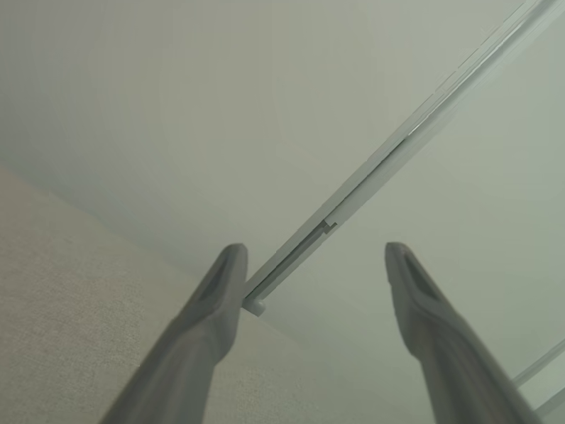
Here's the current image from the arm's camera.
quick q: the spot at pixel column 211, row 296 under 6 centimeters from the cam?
No
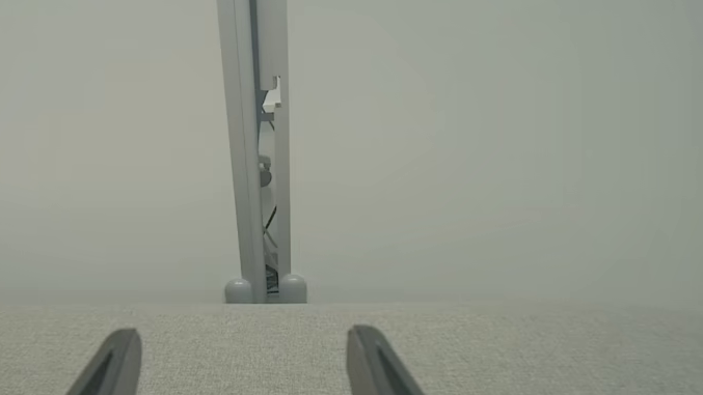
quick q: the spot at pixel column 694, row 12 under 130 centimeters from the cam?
Yes
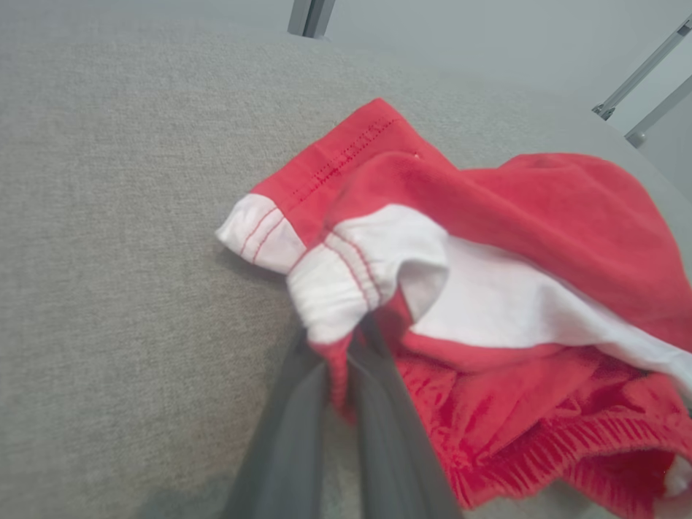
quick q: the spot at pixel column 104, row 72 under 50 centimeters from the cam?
Yes
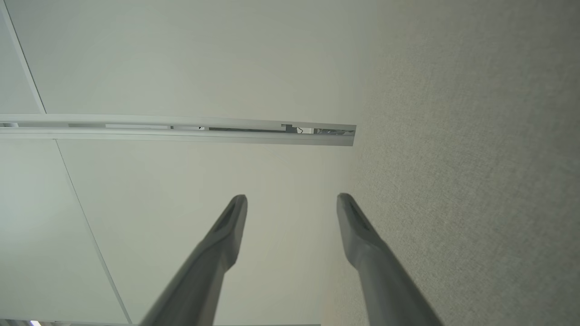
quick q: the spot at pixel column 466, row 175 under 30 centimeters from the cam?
Yes
